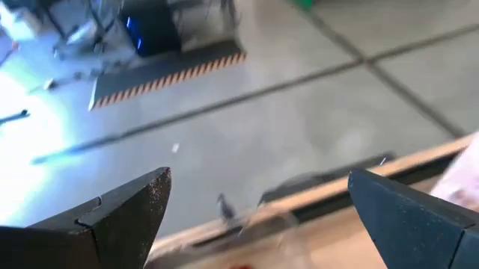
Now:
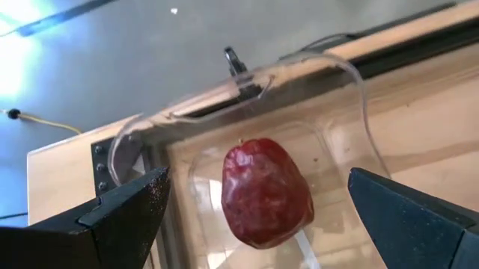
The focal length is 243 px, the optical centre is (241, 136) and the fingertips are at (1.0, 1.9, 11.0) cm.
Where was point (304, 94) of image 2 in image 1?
[267, 232]
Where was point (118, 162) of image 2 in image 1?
out of view
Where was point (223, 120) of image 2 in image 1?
[214, 251]
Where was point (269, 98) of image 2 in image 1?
[246, 234]
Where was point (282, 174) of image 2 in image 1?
out of view
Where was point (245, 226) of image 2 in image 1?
out of view
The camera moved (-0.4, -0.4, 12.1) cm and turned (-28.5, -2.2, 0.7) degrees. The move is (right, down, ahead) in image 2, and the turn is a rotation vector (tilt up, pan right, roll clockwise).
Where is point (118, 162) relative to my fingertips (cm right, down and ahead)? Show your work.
In image 1: out of view, so can't triangulate
Depth ≈ 25.5 cm
Right of the camera = (x - centre x) · depth / focal length = (118 - 241) · 25.5 / 243 = -12.9 cm
Down from the camera = (y - centre y) · depth / focal length = (162 - 136) · 25.5 / 243 = 2.7 cm
Offset = (right, down, depth) - fingertips = (-12.9, 2.7, 25.5) - (1.0, 1.9, 11.0) = (-13.9, 0.8, 14.5) cm
Would the fingertips close on that exact spot? no
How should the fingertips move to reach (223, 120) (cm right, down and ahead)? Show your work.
In image 1: (214, 251)
Lens distortion: small
Corrected for the turn = (214, 251) rotated by (28.5, 2.2, -0.7) degrees = (226, 123)
Shift in x = 226 - 223 = 3 px, too small to triangulate
Depth ≈ 26.0 cm
Right of the camera = (x - centre x) · depth / focal length = (223 - 241) · 26.0 / 243 = -1.9 cm
Down from the camera = (y - centre y) · depth / focal length = (120 - 136) · 26.0 / 243 = -1.7 cm
Offset = (right, down, depth) - fingertips = (-1.9, -1.7, 26.0) - (1.0, 1.9, 11.0) = (-2.9, -3.6, 15.0) cm
Would the fingertips close on that exact spot? no
